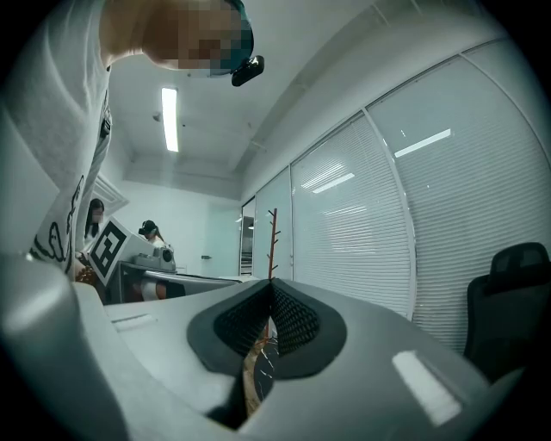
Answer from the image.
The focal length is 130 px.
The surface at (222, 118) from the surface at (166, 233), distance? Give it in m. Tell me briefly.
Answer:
As the crow flies, the surface at (222, 118) to the surface at (166, 233) is 2.750m.
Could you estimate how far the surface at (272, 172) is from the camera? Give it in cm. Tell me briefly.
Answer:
The surface at (272, 172) sits 212.8cm from the camera.
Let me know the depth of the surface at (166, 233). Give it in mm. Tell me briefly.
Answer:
The depth of the surface at (166, 233) is 2498mm.
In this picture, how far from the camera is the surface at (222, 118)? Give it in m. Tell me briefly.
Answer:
The range from the camera to the surface at (222, 118) is 1.958m.
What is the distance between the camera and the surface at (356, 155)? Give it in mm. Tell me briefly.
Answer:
The range from the camera to the surface at (356, 155) is 913mm.
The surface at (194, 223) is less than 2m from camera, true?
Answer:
no
